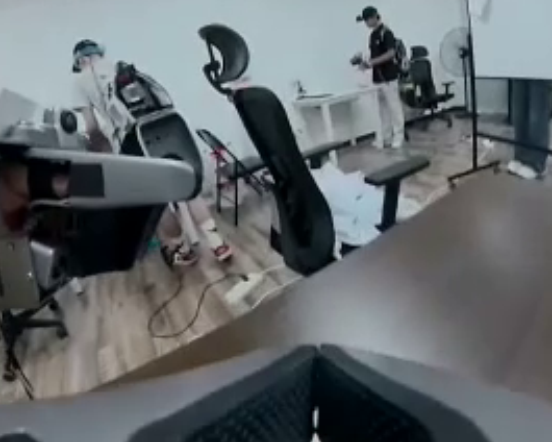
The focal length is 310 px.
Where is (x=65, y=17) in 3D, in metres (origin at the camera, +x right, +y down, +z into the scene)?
(-1.992, -1.799, 2.329)

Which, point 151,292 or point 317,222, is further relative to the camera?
point 151,292

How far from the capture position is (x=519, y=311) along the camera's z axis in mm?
277

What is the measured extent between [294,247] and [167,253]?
1.42 m

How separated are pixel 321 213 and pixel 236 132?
257.7 cm

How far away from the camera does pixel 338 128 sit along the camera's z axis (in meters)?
3.97

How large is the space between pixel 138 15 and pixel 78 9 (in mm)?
573

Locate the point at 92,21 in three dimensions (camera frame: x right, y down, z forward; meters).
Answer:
(-1.760, -1.795, 2.443)

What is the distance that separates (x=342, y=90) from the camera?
3.74 metres

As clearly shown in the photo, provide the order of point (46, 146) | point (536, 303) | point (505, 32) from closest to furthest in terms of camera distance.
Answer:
point (46, 146), point (536, 303), point (505, 32)

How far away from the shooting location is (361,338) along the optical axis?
317mm

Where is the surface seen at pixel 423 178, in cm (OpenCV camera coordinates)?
(132.5, -37.5, 261.1)

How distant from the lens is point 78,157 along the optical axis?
17.1cm

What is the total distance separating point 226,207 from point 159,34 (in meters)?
1.82

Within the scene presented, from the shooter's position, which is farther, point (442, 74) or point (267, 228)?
point (442, 74)

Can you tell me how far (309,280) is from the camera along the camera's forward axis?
0.43 m

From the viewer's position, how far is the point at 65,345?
161.4cm

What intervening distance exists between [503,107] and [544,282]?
4.99 meters

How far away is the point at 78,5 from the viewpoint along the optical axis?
233.3cm

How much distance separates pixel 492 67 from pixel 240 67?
1.91 m

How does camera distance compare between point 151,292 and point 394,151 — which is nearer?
point 151,292

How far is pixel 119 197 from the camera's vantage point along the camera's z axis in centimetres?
17.9

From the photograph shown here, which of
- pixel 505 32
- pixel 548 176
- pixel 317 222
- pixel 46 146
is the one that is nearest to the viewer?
pixel 46 146
